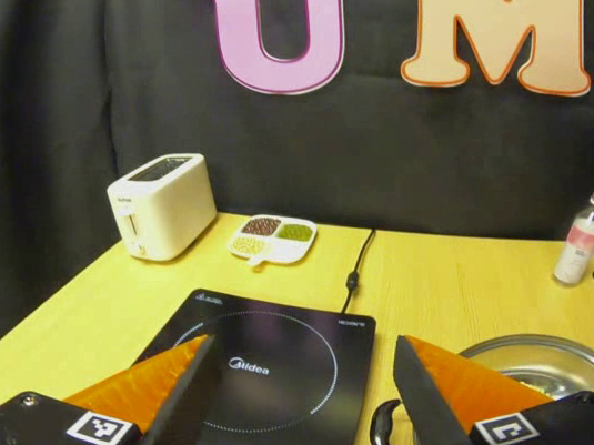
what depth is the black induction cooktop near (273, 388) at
It's roughly 34.9cm from the lens.

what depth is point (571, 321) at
It's roughly 42.5cm from the lens.

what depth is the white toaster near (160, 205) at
It's roughly 58.6cm from the lens.

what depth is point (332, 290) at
It's roughly 56.7cm from the lens.

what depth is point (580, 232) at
It's roughly 44.8cm from the lens.

